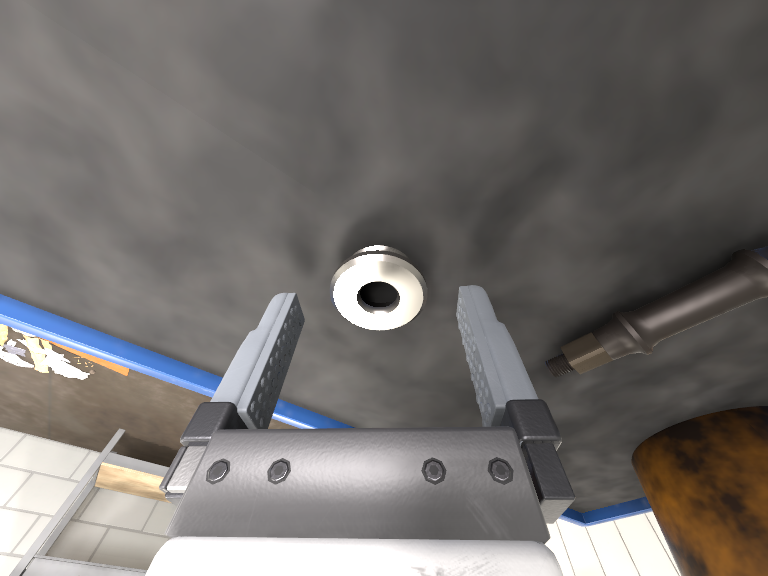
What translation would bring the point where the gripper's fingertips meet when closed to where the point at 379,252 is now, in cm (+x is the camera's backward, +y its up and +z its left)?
(1.3, 2.1, -0.1)

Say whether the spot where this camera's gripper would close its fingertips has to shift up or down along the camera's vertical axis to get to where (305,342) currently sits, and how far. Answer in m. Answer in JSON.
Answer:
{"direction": "down", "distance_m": 0.025}

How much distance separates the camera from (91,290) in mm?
151

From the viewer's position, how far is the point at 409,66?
0.09 m

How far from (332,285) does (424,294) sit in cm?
4.0

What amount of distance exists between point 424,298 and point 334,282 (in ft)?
0.13

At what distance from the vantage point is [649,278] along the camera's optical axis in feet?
0.45

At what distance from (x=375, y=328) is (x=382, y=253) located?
4.0 centimetres

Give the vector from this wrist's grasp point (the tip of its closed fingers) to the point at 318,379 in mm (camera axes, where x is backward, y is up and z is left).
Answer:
(-62, -53, 40)

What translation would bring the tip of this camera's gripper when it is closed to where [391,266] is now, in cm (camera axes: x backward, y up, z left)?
(1.2, 1.6, -0.6)

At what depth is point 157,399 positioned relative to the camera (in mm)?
2000

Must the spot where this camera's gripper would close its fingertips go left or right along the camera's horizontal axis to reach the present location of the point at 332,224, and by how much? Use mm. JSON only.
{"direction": "left", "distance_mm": 19}

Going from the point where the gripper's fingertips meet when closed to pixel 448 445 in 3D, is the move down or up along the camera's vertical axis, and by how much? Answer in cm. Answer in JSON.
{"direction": "down", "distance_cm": 2.6}

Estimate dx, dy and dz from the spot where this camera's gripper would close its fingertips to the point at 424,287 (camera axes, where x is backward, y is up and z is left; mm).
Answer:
(5, 7, -20)

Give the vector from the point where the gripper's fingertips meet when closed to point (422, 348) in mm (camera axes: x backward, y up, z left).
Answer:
(-41, -28, -25)

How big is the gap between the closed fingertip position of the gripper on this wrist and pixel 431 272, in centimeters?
3.0

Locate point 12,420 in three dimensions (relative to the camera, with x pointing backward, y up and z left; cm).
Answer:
(-224.2, -101.0, 283.0)

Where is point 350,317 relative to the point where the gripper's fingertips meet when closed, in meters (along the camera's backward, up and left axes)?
(-0.006, -0.007, 0.013)

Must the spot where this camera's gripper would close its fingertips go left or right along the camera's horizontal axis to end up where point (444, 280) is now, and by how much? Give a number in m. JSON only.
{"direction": "right", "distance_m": 0.032}

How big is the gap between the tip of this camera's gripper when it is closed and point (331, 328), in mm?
45
